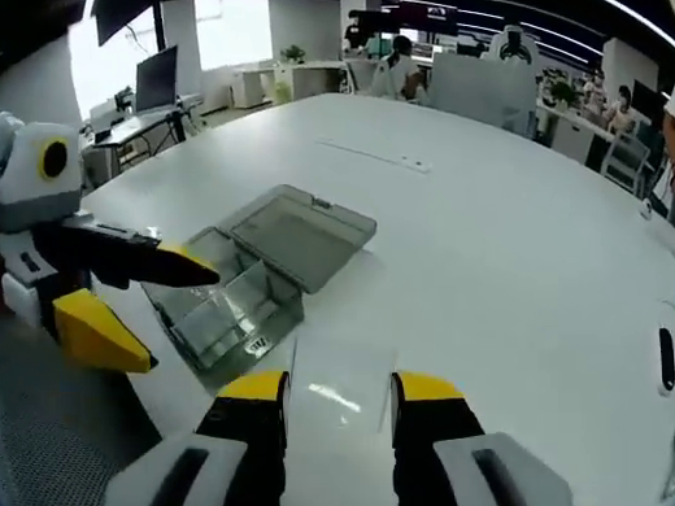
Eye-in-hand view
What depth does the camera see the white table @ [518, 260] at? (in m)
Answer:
0.323 metres
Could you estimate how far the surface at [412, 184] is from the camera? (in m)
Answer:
0.470 metres
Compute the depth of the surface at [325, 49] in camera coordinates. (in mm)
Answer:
4792 millimetres
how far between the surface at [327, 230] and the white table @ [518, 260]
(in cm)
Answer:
26.7 centimetres
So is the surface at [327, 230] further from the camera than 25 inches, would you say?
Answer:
No
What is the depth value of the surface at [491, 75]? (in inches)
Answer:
32.7 inches
